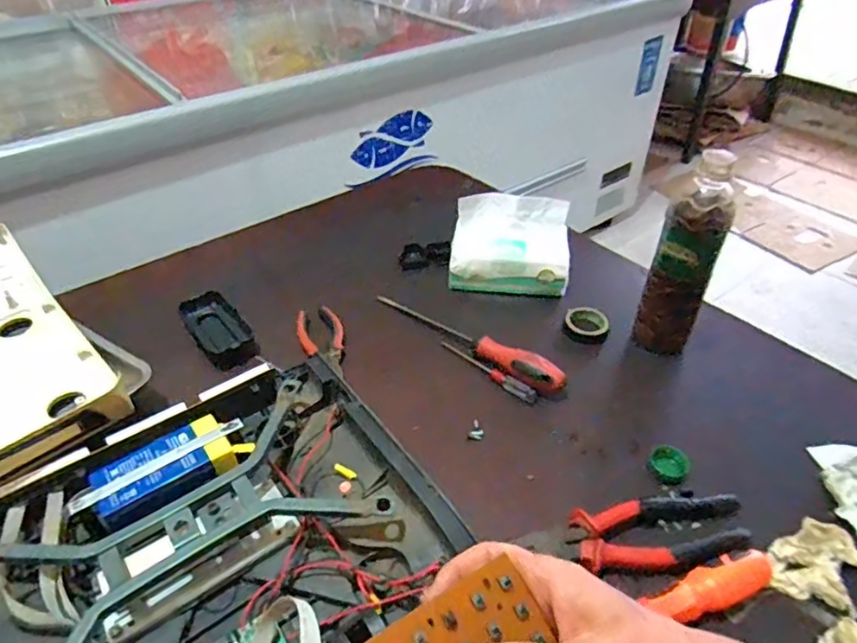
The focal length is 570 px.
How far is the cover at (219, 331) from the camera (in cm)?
64.7
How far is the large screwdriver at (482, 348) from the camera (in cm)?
62.2
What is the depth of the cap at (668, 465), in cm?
50.6
